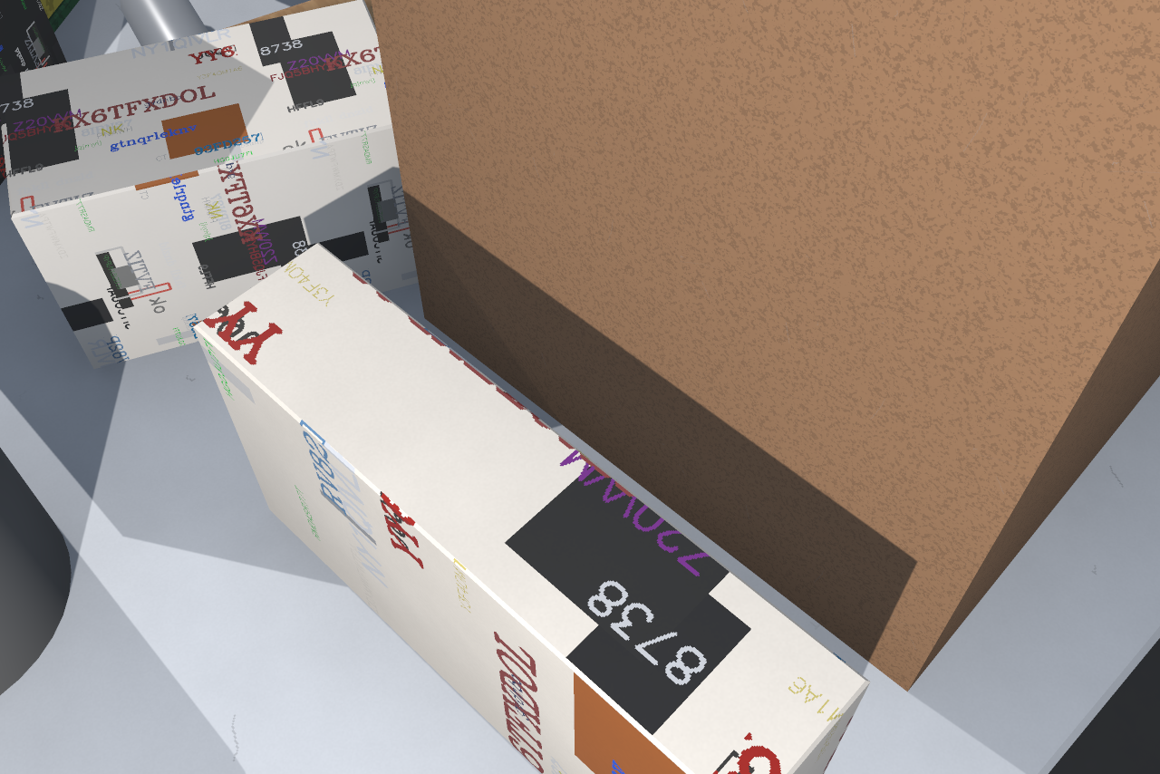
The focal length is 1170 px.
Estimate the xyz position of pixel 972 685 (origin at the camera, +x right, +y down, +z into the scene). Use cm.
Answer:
(11.1, 8.4, 33.0)

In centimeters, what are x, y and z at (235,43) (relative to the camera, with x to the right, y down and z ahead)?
(-11.3, -11.3, 38.4)

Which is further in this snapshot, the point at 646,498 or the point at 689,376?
the point at 646,498

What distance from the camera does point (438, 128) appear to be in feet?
1.056

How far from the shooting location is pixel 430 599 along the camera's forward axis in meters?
0.286

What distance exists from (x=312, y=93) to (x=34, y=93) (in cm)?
8.7

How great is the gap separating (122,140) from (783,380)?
216mm

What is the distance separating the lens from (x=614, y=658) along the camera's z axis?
9.39 inches

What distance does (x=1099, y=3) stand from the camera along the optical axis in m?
0.167

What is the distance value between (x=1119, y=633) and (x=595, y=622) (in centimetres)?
18.2

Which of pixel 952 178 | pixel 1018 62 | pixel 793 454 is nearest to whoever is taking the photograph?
pixel 1018 62

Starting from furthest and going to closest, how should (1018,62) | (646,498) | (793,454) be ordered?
1. (646,498)
2. (793,454)
3. (1018,62)

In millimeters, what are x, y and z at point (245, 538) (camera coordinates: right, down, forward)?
(-102, 46, 358)

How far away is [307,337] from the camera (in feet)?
0.946

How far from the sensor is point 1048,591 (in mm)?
347

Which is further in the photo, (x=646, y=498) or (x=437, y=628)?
(x=646, y=498)

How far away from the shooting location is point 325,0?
477 mm

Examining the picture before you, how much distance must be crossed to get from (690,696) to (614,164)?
0.121 m

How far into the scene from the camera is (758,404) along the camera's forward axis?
0.293 metres

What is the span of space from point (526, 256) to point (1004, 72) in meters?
0.168

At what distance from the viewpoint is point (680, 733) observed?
22.9cm

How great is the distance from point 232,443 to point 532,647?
17.0 cm
